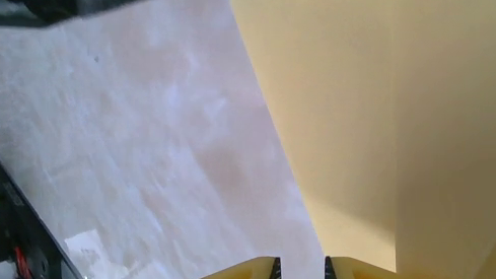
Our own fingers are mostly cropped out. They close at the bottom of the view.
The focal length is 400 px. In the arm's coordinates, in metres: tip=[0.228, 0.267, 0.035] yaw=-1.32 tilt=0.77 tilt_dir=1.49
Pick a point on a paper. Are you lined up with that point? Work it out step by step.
Paper: at (464, 90)
Spot straight below the gripper: (364, 236)
Offset right in the image ≈ 0.024 m
Offset up in the image ≈ 0.044 m
Image right, in the arm's axes = (cos(yaw), sin(yaw)) = (cos(-1.32), sin(-1.32)) = (0.248, -0.969)
Image up, in the arm's axes = (-sin(yaw), cos(yaw)) = (0.969, 0.248)
Move = offset right × image right + offset up × image up = 0.024 × (0.248, -0.969) + 0.044 × (0.969, 0.248) = (0.049, -0.012) m
New position = tip + move = (0.228, 0.267) + (0.049, -0.012) = (0.277, 0.255) m
Distance to move = √(0.049² + (-0.012)²) = 0.050 m
Lined up (within 0.02 m)? 0.050 ≥ 0.02, so no
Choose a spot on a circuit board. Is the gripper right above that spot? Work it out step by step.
Circuit board: at (7, 232)
Spot straight below the gripper: (364, 236)
Offset right in the image ≈ -0.363 m
Offset up in the image ≈ -0.120 m
Image right, in the arm's axes = (cos(yaw), sin(yaw)) = (cos(-1.32), sin(-1.32)) = (0.248, -0.969)
Image up, in the arm's axes = (-sin(yaw), cos(yaw)) = (0.969, 0.248)
Move = offset right × image right + offset up × image up = -0.363 × (0.248, -0.969) + (-0.120) × (0.969, 0.248) = (-0.206, 0.322) m
New position = tip + move = (0.228, 0.267) + (-0.206, 0.322) = (0.022, 0.589) m
Distance to move = √((-0.206)² + 0.322²) = 0.382 m
Lined up (within 0.02 m)? 0.382 ≥ 0.02, so no
